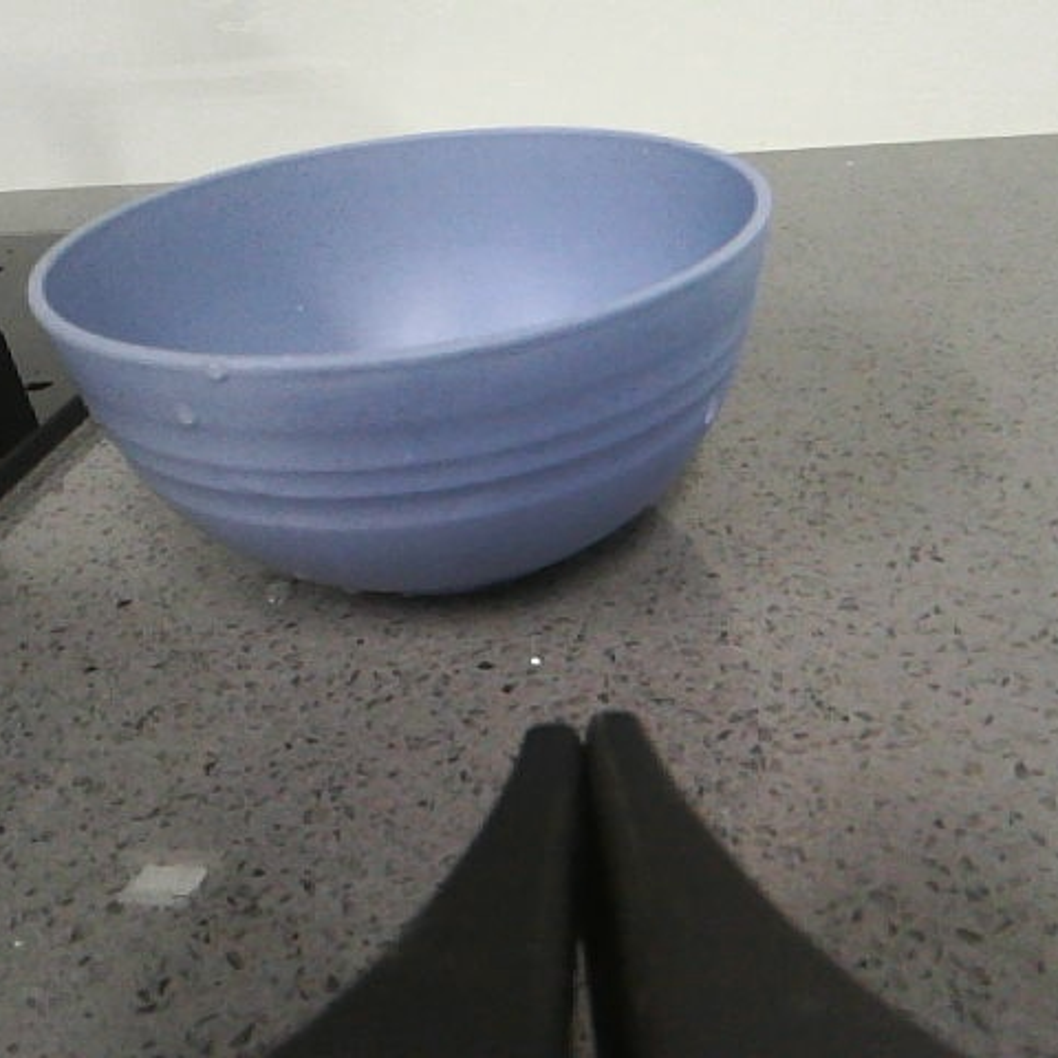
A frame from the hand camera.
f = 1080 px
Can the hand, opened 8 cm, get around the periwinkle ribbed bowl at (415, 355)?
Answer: no
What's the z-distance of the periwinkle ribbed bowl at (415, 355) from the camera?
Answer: ~16.4 cm
